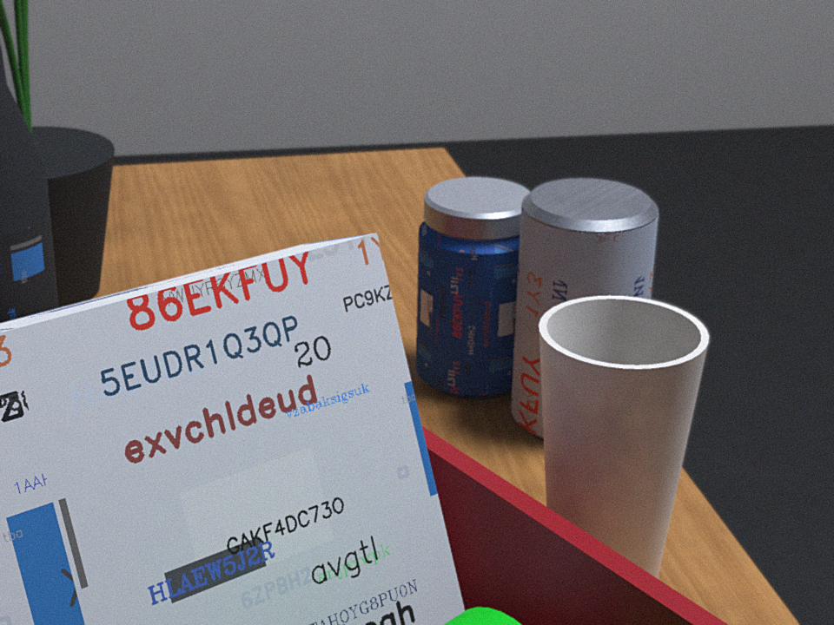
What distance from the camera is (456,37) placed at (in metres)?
3.344

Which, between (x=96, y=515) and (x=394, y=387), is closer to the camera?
(x=96, y=515)

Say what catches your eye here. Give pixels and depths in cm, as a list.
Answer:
- cup (618, 417): 59.3 cm

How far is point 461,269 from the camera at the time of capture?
76.3 centimetres

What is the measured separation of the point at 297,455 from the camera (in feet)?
1.743

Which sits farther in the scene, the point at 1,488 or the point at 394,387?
the point at 394,387

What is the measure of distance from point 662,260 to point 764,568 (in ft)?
3.286

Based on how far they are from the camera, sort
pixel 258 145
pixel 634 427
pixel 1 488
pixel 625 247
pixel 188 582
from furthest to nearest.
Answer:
pixel 258 145
pixel 625 247
pixel 634 427
pixel 188 582
pixel 1 488

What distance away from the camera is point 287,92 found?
3.323m

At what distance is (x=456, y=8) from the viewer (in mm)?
3316

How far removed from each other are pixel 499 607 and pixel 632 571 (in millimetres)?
80

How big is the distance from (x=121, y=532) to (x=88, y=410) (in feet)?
0.137

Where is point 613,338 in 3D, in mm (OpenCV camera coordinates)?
(84, 11, 647)

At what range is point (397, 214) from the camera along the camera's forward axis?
3.420 ft

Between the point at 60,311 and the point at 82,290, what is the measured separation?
15.09 inches

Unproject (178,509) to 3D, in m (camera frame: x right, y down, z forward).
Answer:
(-0.080, 0.066, 0.504)

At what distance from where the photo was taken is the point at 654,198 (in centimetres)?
313.1

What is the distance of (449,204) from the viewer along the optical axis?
0.764 meters
